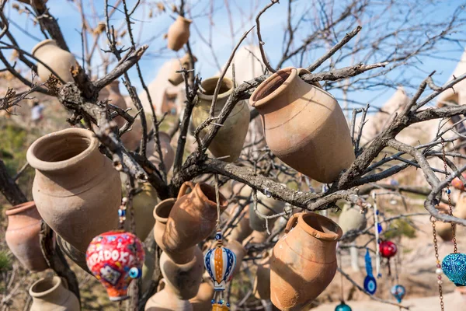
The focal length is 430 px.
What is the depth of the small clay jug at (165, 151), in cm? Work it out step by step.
Edge pixels: (166, 133), (166, 173)
Actual span ~ 27.7 cm
Apparent span = 173 - 133 = 40 px
Distance from the camera = focal length * actual span / apparent span = 430 * 27.7 / 40 = 297.8 cm
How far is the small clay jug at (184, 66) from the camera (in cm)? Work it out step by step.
Edge pixels: (191, 55), (170, 83)
Actual span ~ 30.6 cm
Apparent span = sqrt((191 - 170)**2 + (83 - 55)**2) = 35 px
Distance from the camera = focal length * actual span / apparent span = 430 * 30.6 / 35 = 375.9 cm
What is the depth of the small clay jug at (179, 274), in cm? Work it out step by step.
Edge pixels: (194, 247), (193, 297)
Actual span ~ 27.0 cm
Apparent span = sqrt((194 - 193)**2 + (297 - 247)**2) = 50 px
Distance from the camera = focal length * actual span / apparent span = 430 * 27.0 / 50 = 232.2 cm
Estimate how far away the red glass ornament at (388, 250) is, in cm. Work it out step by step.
Edge pixels: (388, 240), (388, 258)
Actual span ~ 14.6 cm
Apparent span = 258 - 240 = 18 px
Distance from the camera = focal length * actual span / apparent span = 430 * 14.6 / 18 = 348.8 cm
